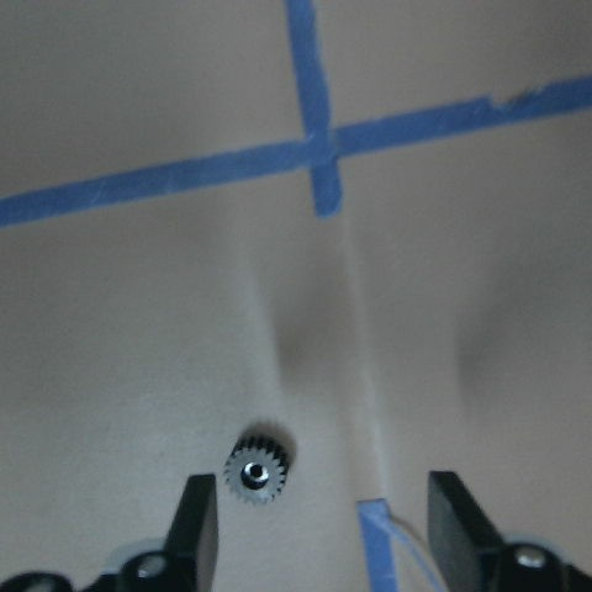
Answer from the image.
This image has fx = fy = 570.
Distance from the claw tips to the gear at pixel (x=255, y=472) is estimated at 54 millimetres.
